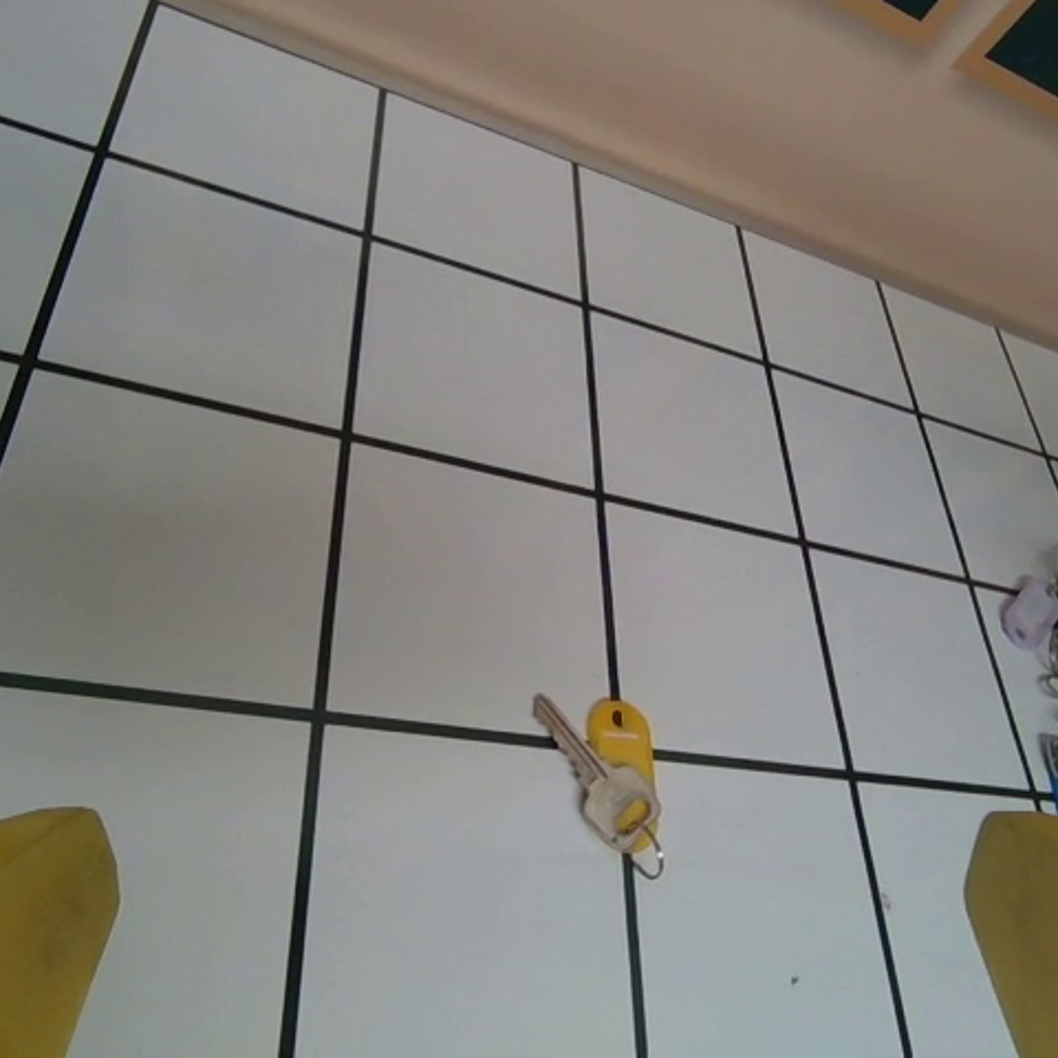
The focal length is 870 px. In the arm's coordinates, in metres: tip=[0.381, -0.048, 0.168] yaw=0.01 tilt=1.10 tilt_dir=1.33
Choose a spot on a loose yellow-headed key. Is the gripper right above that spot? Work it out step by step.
Loose yellow-headed key: pixel (613, 754)
Spot straight below the gripper: (262, 990)
Gap right in the picture ≈ 0.100 m
Gap up in the picture ≈ 0.072 m
Picture right, in the arm's axes = (cos(yaw), sin(yaw)) = (cos(0.01), sin(0.01)) = (1.000, 0.010)
Picture up, in the arm's axes = (-sin(yaw), cos(yaw)) = (-0.010, 1.000)
Move = gap right × picture right + gap up × picture up = 0.100 × (1.000, 0.010) + 0.072 × (-0.010, 1.000) = (0.099, 0.073) m
Goal = tip + move = (0.381, -0.048) + (0.099, 0.073) = (0.480, 0.025) m
Length of the move = √(0.099² + 0.073²) = 0.123 m
Lined up (within 0.02 m)? 0.123 ≥ 0.02, so no
